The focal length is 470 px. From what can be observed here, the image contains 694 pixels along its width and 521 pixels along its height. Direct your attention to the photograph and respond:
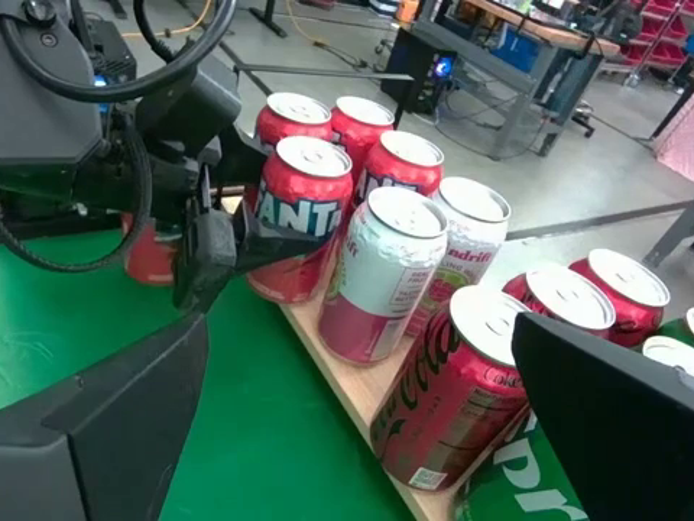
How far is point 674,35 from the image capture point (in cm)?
544.0

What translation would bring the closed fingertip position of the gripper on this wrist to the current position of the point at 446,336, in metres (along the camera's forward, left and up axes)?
(0.125, -0.043, -0.020)

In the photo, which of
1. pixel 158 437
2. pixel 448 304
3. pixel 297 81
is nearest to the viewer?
pixel 158 437

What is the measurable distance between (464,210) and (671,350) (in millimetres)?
143

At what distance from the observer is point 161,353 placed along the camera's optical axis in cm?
8.1

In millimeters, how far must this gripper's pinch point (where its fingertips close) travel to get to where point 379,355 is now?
243

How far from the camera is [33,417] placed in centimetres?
5.9

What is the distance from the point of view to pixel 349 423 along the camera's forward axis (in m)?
0.364

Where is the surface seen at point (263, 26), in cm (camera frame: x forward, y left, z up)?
(387.0, 69.5, 194.5)

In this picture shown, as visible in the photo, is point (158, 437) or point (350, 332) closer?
point (158, 437)

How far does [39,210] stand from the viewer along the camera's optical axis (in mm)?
412

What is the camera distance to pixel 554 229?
2.591 metres

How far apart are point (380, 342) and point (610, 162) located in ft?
13.300

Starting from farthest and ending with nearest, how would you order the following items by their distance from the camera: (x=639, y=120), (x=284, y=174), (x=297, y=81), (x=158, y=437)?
(x=639, y=120) > (x=297, y=81) > (x=284, y=174) > (x=158, y=437)

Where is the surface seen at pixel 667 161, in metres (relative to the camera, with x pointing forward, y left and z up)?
(4.143, -2.759, 0.854)

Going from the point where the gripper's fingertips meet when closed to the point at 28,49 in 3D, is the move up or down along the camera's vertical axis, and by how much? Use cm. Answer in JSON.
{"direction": "up", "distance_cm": 10.0}

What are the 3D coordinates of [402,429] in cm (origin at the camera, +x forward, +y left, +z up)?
(26.8, -3.1, -9.5)

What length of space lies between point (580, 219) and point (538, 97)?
90.4cm

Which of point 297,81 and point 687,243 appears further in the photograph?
point 297,81

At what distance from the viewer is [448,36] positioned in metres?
3.252

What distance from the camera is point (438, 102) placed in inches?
133.48

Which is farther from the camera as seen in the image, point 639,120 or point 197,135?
point 639,120

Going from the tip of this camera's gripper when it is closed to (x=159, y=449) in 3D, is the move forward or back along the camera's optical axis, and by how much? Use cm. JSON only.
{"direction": "back", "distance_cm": 3.0}

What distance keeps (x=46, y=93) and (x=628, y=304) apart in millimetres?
331

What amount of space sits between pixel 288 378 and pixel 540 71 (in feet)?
10.098

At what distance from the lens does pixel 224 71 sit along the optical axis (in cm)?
26.9

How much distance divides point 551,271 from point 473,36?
361.0 centimetres
